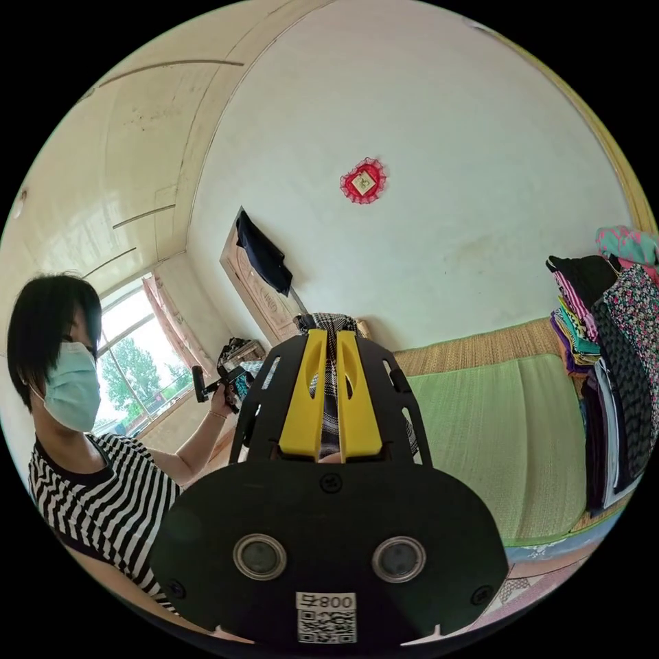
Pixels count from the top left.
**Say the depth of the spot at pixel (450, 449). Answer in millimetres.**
~768 mm

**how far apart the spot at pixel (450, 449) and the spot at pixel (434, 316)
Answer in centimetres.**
~106.3 cm

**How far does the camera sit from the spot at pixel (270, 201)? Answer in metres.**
~1.708 m

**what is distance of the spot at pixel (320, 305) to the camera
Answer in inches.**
~85.3 in

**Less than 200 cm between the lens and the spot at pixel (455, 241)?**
Yep

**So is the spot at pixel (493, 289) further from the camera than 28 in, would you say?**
Yep

